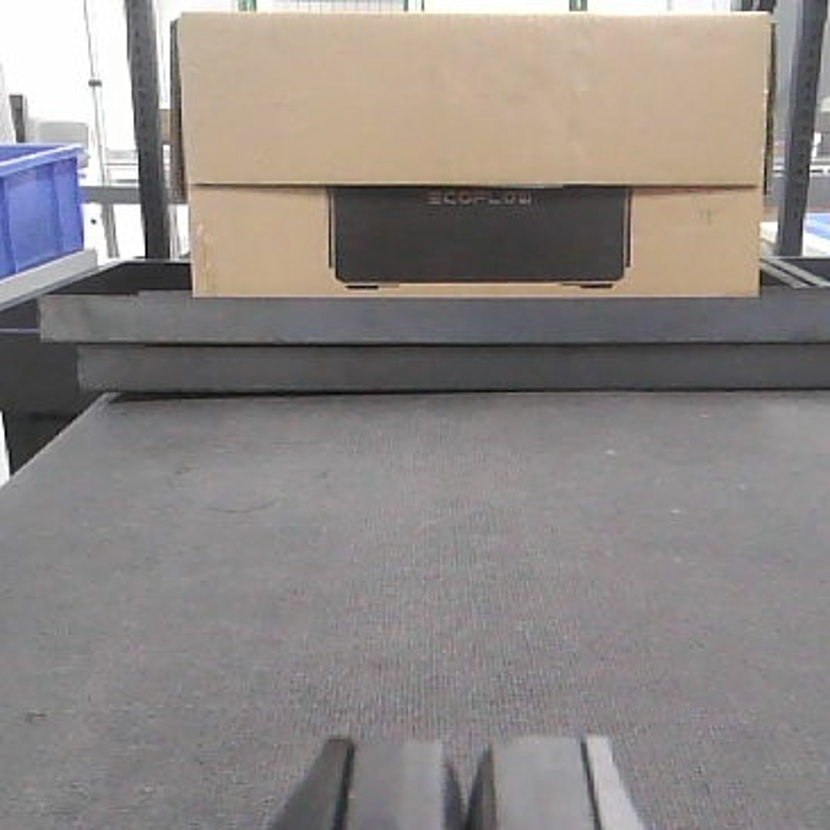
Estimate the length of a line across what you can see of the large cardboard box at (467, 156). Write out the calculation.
True size ≈ 45.9 cm
Edges: (187, 156), (767, 156)
Apparent size = 767 - 187 = 580 px
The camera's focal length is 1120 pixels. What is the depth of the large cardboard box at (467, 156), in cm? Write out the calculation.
Depth = focal length * true size / apparent size = 1120 * 45.9 / 580 = 88.6 cm
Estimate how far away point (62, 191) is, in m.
1.671
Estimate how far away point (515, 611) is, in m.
0.532
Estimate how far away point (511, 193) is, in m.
0.891
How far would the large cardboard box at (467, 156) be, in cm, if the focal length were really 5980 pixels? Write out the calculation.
Depth = focal length * true size / apparent size = 5980 * 45.9 / 580 = 473.2 cm
